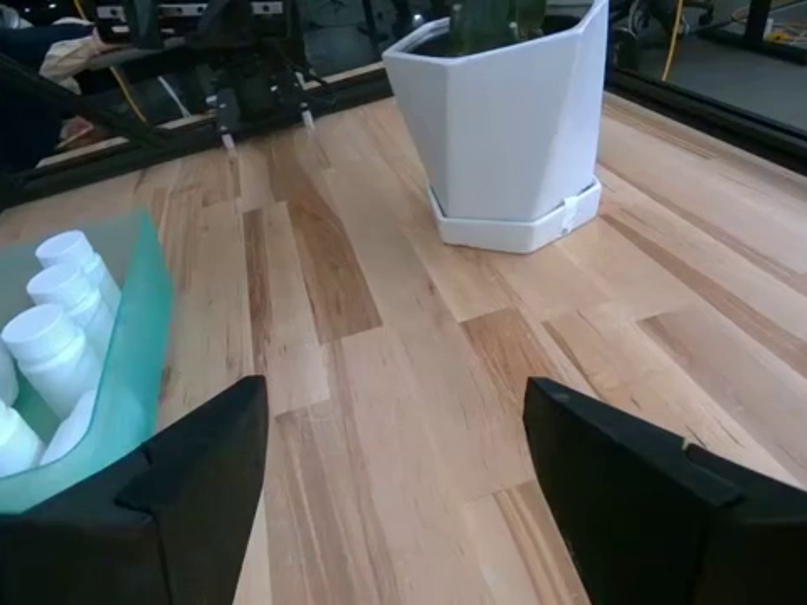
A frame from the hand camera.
To line up with the cactus at (498, 32), the gripper must shift right.
To line up on the cactus at (498, 32), the camera view shows the gripper should go up.
